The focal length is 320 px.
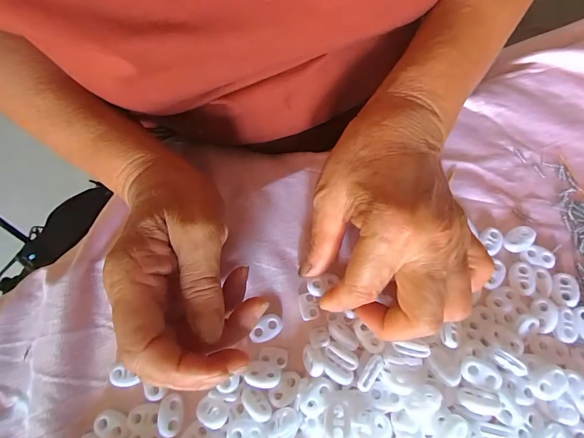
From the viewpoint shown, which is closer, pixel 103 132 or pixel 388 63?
pixel 103 132

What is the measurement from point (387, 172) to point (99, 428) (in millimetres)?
227

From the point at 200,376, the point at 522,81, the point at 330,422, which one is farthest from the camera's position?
the point at 522,81

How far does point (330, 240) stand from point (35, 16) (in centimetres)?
18.4

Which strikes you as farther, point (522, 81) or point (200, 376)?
point (522, 81)

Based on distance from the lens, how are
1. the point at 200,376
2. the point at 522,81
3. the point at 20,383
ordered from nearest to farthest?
the point at 200,376, the point at 20,383, the point at 522,81

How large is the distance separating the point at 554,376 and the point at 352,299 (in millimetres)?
126

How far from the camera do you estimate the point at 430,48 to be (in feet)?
0.650

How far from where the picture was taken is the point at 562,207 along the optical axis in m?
0.238

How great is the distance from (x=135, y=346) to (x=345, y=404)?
121mm

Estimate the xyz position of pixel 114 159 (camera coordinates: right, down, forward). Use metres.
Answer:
(-0.116, -0.038, 0.213)

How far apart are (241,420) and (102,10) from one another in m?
0.227

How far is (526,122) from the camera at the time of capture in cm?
26.1

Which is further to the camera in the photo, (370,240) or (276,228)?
(276,228)

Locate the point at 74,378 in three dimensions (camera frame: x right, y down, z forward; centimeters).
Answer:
(-13.6, 10.0, 20.4)

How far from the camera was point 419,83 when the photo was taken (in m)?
0.191

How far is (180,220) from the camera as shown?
0.570 ft

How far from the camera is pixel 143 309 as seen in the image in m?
0.155

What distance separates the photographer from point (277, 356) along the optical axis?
8.28 inches

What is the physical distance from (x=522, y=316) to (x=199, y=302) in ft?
0.655

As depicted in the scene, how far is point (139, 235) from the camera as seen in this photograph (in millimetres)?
166

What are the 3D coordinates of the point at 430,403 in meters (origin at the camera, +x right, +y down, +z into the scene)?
(0.077, 0.103, 0.179)

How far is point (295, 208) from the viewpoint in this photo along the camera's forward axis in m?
0.247
